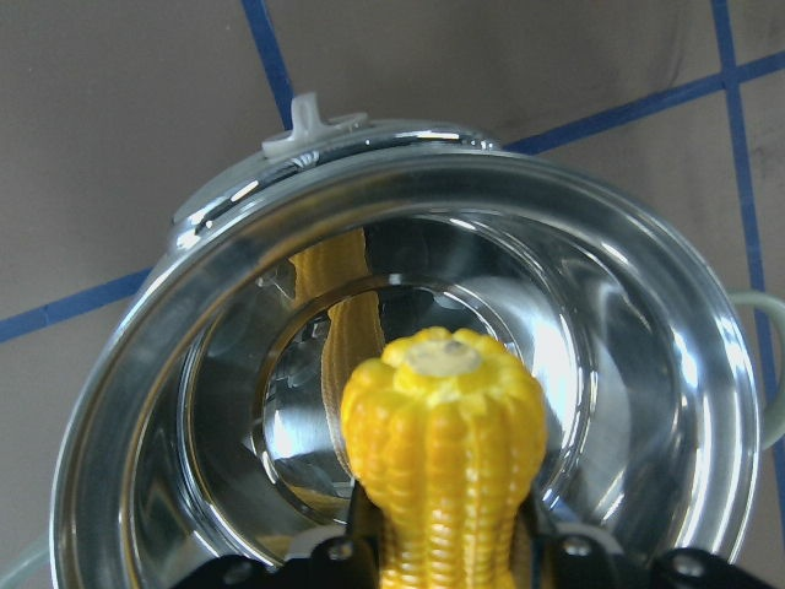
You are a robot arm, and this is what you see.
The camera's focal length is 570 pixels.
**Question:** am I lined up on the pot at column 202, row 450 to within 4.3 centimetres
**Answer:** no

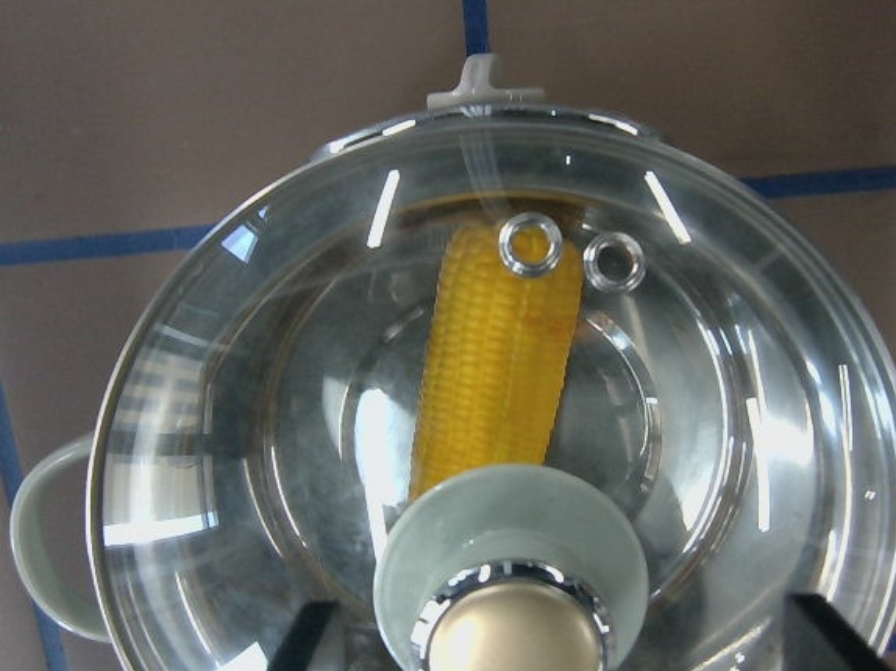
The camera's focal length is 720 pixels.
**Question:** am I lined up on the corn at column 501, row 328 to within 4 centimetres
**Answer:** no

